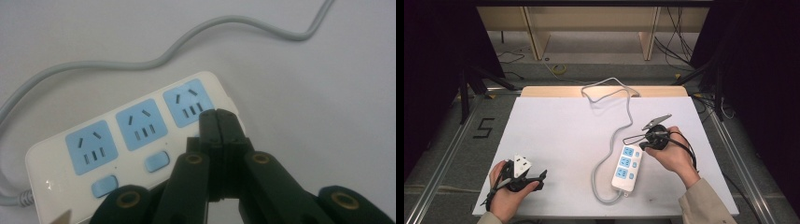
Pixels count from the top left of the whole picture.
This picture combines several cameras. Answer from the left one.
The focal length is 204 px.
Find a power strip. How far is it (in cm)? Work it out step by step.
Position in the image: (134, 140)
Opposite edges: (34, 195), (234, 104)
Size in pixels = √((234 − 34)² + (195 − 104)²) = 220 px
True size ≈ 16.8 cm
Distance = focal length × true size ÷ size in pixels = 204 × 16.8 ÷ 220 = 15.6 cm
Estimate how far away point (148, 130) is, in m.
0.163
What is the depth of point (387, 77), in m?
0.213
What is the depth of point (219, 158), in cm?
8.2
